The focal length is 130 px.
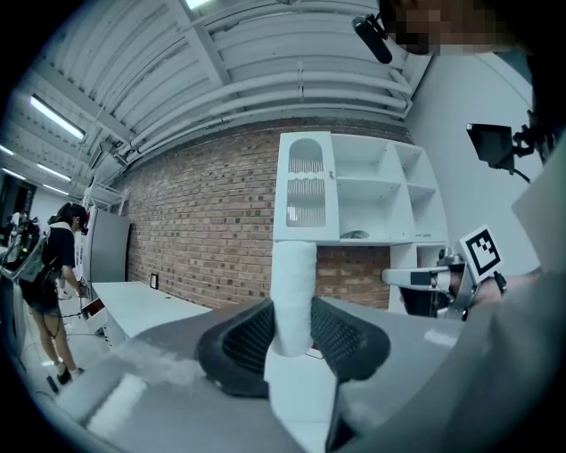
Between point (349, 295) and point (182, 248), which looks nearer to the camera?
point (349, 295)

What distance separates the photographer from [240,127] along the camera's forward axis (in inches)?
47.83

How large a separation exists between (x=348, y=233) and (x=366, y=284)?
416mm

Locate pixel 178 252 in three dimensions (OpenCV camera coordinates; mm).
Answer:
(-925, 229, 1015)

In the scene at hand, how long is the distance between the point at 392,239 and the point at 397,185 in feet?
1.027

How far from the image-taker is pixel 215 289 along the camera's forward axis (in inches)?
35.60

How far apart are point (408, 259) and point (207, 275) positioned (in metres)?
1.317

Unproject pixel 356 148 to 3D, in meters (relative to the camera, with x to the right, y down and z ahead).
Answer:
(0.480, -0.513, 0.743)

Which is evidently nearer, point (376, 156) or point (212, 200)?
point (376, 156)

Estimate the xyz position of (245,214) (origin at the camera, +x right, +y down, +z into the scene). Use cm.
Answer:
(-27.9, -9.0, 98.4)

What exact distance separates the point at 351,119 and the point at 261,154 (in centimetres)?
97.7

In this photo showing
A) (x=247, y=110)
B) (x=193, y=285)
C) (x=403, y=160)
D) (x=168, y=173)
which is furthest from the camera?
(x=168, y=173)

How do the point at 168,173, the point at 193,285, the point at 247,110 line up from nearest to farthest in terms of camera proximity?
the point at 193,285 < the point at 247,110 < the point at 168,173

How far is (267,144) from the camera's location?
1.097 m

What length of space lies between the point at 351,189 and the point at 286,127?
0.907 meters

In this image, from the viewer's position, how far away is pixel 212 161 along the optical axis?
3.791ft

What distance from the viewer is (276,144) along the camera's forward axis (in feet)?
3.549

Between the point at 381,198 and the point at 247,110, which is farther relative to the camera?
the point at 247,110

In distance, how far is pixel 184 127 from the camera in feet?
3.615

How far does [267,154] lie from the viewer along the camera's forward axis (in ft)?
3.506

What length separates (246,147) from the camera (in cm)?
112.6

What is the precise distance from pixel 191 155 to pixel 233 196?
34.09 inches

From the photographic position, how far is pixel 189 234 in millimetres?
1030
